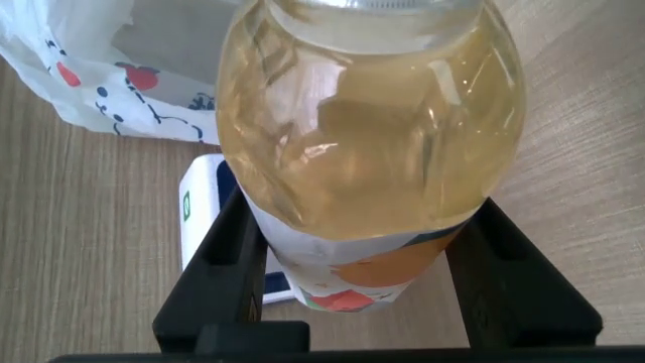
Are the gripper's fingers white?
No, they're black.
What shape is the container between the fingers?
It is rounded, with a wide body that narrows toward one end.
Work out how far the spot at (202, 202) is from the camera's viewpoint. Measure in cm.
19.4 cm
From the camera, how far is point (315, 324)? Measure in cm.
24.4 cm
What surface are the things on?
A wood-grain surface.
what depth is point (618, 337) at
Measure in cm.
29.4 cm
